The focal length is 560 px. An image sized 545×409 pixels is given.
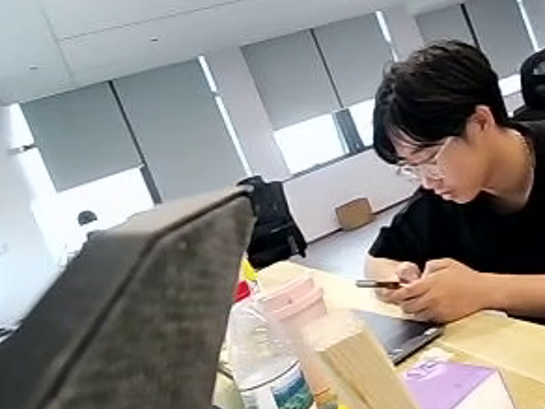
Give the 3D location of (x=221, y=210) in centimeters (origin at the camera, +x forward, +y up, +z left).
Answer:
(9.0, -0.1, 0.7)

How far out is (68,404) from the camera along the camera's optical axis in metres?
0.06

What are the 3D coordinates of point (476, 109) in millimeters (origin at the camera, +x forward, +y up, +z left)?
(824, 146, -313)

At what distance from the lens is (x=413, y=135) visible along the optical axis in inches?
32.59

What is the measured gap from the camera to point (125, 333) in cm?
7.1

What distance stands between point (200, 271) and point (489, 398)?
19.53 inches

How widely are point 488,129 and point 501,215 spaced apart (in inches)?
6.87

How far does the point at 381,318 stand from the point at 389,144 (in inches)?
12.53

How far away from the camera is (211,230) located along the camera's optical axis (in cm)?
8.8

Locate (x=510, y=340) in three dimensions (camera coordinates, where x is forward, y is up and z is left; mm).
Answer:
(724, -185, -315)

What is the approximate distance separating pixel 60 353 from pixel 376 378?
0.16 m

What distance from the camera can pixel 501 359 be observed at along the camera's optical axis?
681mm

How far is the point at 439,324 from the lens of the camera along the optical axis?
870mm

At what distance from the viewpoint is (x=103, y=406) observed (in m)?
0.07

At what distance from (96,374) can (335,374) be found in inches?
6.07

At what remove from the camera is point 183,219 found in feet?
0.27

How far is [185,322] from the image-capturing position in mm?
82
